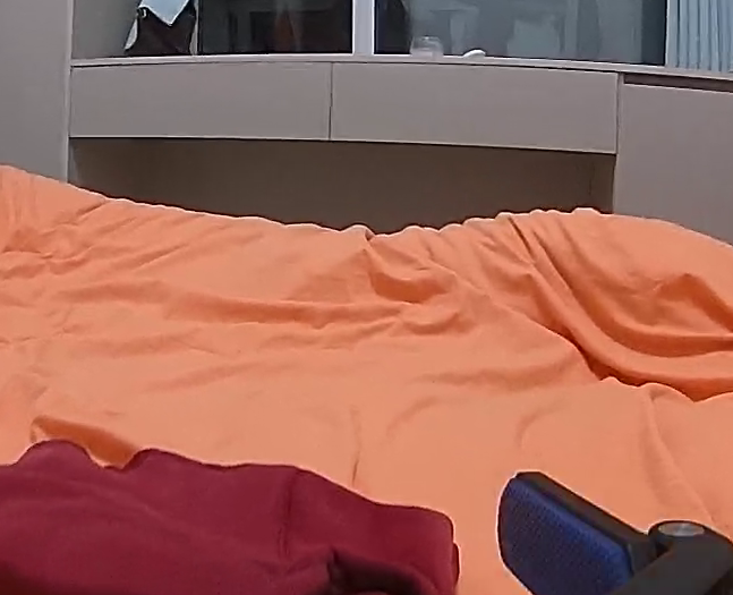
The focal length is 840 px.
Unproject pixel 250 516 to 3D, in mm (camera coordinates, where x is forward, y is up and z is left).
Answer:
(439, -118, 60)

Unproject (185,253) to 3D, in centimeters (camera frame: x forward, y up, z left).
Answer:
(122.2, 6.5, 26.6)

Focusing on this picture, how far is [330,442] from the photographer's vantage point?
632mm

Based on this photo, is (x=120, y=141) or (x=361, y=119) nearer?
(x=361, y=119)

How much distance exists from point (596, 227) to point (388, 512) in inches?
26.06

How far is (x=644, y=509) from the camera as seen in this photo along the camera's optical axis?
1.721 ft

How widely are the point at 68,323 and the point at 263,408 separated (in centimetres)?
37.7

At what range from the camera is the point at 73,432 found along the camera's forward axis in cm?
58.6

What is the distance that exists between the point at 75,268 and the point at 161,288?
228 millimetres

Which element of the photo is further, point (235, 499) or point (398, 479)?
point (398, 479)

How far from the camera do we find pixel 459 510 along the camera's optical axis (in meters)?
0.526

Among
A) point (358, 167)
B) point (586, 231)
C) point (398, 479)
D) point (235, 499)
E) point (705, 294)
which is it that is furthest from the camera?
point (358, 167)

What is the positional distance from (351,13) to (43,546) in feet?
8.310

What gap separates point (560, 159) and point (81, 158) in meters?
1.210

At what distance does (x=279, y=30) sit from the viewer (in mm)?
2687

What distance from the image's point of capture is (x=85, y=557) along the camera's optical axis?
25.9cm

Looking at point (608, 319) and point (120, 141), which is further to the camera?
point (120, 141)

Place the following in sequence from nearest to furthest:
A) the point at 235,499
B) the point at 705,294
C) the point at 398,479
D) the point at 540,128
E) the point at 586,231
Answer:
1. the point at 235,499
2. the point at 398,479
3. the point at 705,294
4. the point at 586,231
5. the point at 540,128

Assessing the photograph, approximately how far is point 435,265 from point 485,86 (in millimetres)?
962

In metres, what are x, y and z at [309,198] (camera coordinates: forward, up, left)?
(2.128, 0.249, 0.142)

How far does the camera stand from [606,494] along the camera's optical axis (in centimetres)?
54.8

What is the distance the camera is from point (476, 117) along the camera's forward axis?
1.880 meters

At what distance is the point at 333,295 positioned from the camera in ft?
3.404
